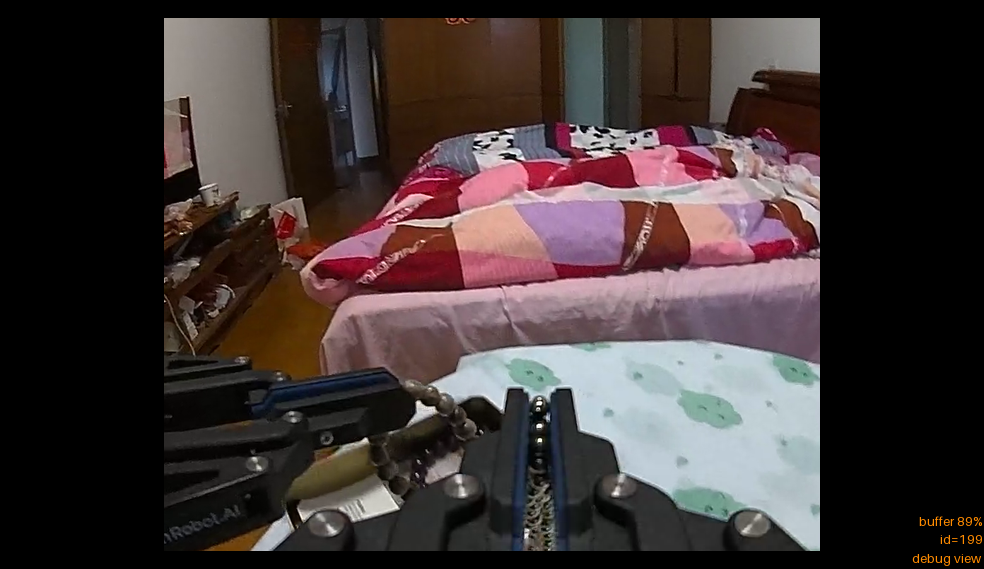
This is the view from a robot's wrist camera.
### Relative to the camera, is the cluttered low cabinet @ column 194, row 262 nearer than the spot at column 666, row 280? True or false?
false

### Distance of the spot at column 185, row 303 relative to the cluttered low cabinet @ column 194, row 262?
18 cm

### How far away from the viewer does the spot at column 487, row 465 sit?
9 cm

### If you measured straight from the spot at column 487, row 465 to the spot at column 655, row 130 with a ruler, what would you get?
242 cm

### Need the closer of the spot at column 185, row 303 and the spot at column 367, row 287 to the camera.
the spot at column 367, row 287

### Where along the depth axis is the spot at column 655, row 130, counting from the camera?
215 cm

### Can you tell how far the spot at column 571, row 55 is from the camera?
360 cm

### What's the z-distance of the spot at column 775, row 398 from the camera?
37 cm

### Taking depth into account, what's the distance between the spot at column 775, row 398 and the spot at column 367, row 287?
85 cm

